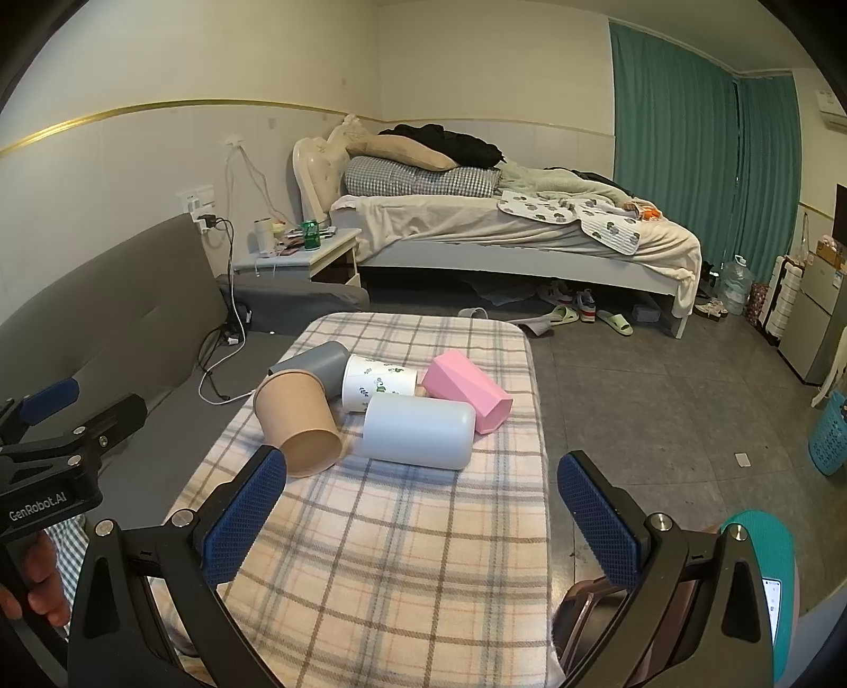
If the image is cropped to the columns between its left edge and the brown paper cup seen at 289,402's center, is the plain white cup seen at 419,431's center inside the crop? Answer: no
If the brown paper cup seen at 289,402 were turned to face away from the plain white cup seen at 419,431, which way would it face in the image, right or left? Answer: left
